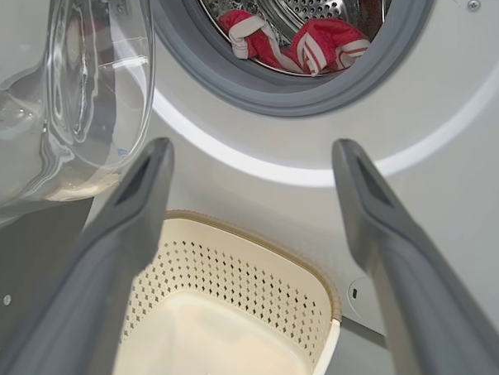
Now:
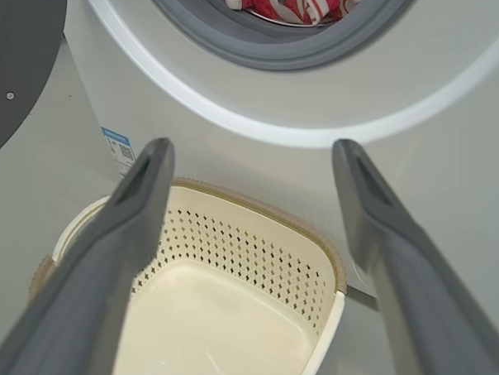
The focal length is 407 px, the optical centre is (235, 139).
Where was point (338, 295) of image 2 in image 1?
[334, 323]
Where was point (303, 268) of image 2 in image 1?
[301, 298]
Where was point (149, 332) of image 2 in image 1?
[153, 357]
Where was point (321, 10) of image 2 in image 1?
[320, 63]
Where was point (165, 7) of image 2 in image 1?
[179, 56]
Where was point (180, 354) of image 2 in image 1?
out of view
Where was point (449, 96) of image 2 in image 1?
[431, 145]
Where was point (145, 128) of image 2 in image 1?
hidden
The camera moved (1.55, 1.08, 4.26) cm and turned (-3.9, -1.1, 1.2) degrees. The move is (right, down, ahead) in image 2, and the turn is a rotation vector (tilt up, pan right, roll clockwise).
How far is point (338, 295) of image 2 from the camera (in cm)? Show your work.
Same point in image 1: (334, 323)
Lens distortion: small
With the camera's turn undone = (334, 323) rotated by (3.9, 1.1, -1.2) degrees = (343, 289)
Disparity in y = 289 - 295 = -6 px, too small to triangulate
Estimated depth ≈ 36.3 cm
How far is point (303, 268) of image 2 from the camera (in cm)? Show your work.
Same point in image 1: (301, 298)
Lens distortion: small
With the camera's turn undone = (301, 298) rotated by (3.9, 1.1, -1.2) degrees = (310, 266)
Disparity in x = 310 - 303 = 7 px, too small to triangulate
Estimated depth ≈ 45.8 cm
